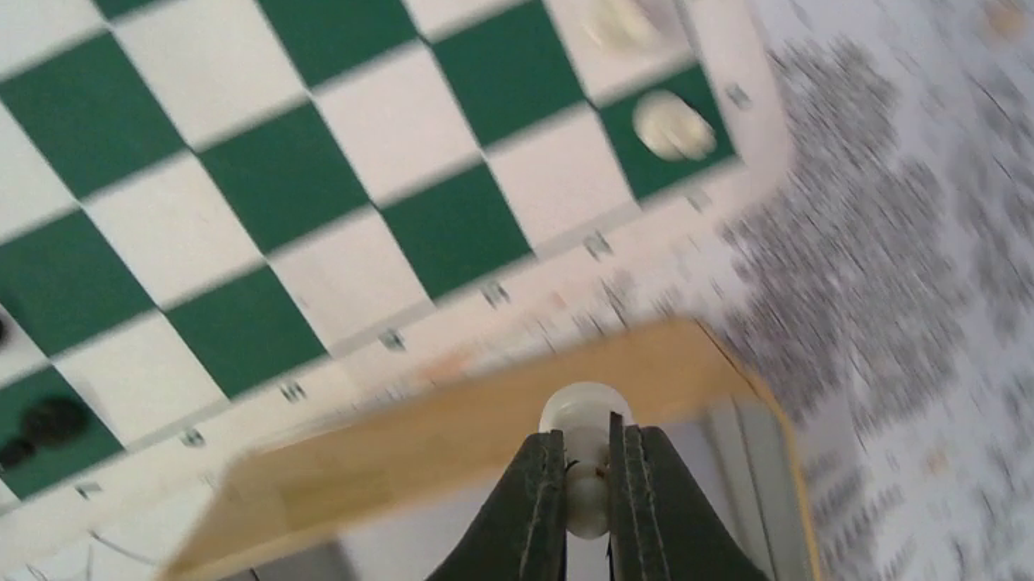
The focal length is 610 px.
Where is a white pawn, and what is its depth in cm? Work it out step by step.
Location: (676, 133)
Opposite edges: (642, 99), (701, 158)
Apparent size = sqrt((701 - 642)**2 + (158 - 99)**2) = 83 px
Actual size ~ 2.7 cm
Depth = focal length * actual size / apparent size = 610 * 2.7 / 83 = 19.8 cm
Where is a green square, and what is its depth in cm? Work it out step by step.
Location: (456, 229)
Opposite edges: (407, 256), (507, 206)
Apparent size = sqrt((507 - 407)**2 + (256 - 206)**2) = 112 px
Actual size ~ 3.6 cm
Depth = focal length * actual size / apparent size = 610 * 3.6 / 112 = 19.6 cm
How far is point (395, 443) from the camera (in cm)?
18.9
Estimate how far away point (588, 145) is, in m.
0.19
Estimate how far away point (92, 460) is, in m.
0.20
